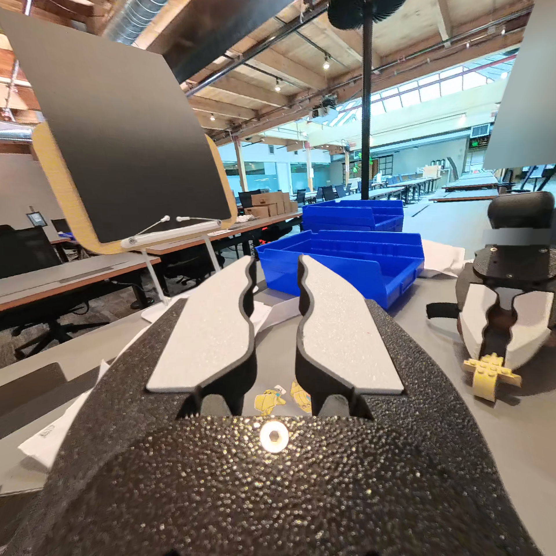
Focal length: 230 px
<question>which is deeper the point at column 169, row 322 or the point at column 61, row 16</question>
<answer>The point at column 61, row 16</answer>
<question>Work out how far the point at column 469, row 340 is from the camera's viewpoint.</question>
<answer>257 mm</answer>
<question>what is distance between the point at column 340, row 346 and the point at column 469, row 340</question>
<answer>269 mm</answer>
